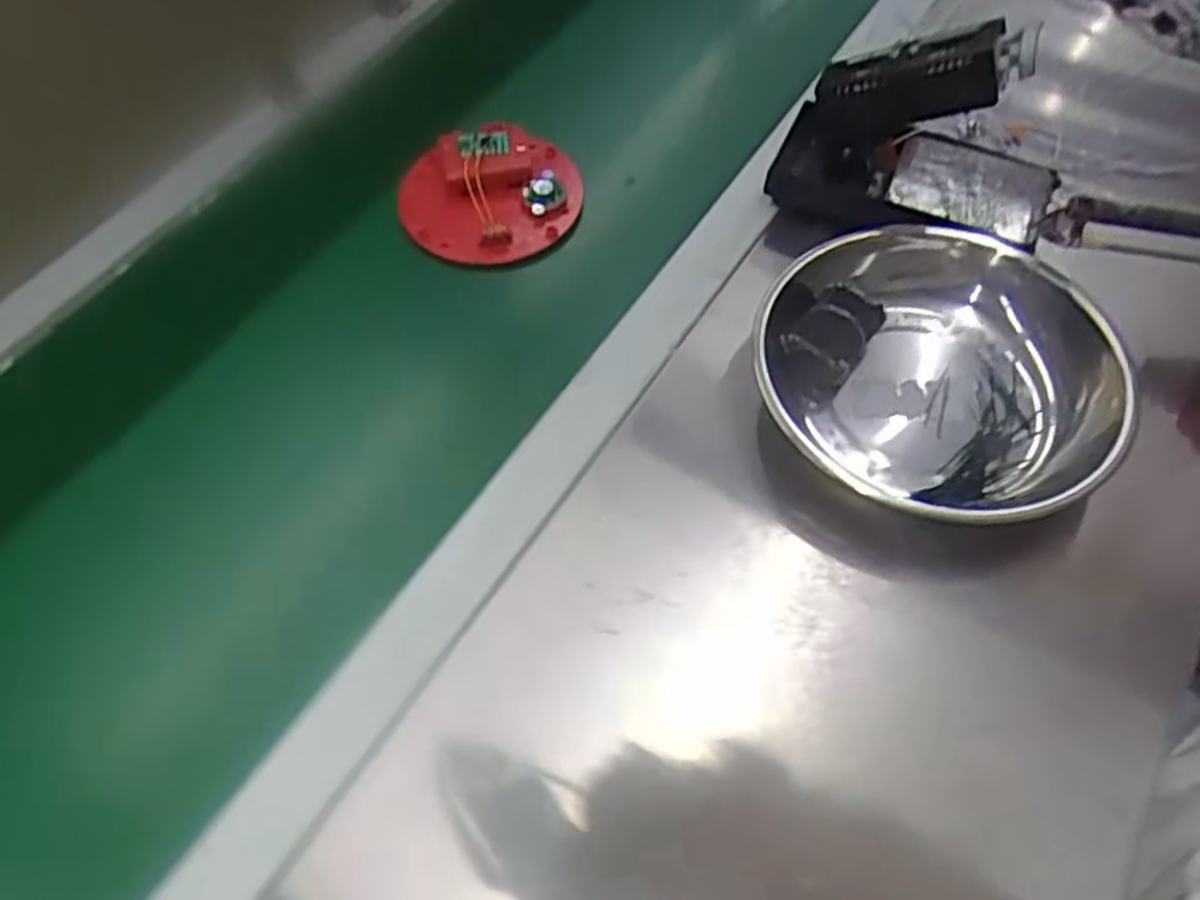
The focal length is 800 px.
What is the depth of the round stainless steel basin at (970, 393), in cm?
44.0
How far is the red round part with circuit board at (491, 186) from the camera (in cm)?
55.3
